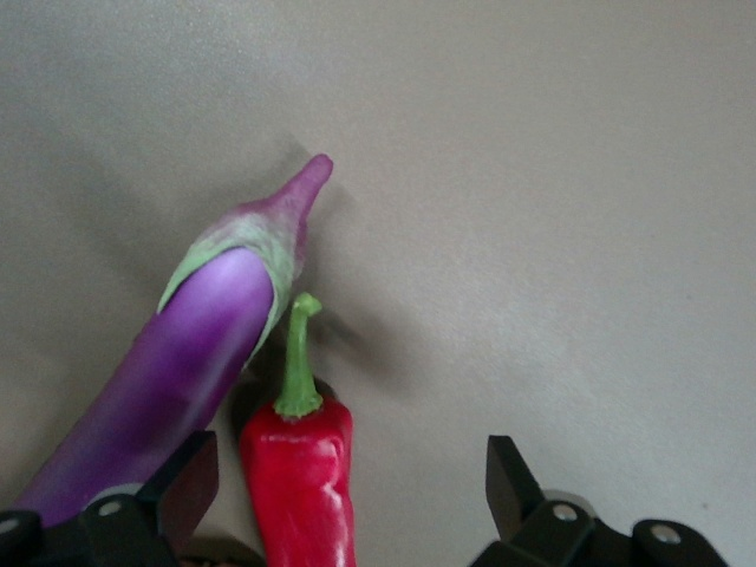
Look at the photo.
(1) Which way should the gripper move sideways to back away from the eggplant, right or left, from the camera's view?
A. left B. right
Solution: B
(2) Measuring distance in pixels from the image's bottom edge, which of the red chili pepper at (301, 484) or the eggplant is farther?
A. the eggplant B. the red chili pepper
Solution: A
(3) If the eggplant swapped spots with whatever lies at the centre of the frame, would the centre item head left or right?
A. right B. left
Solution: B
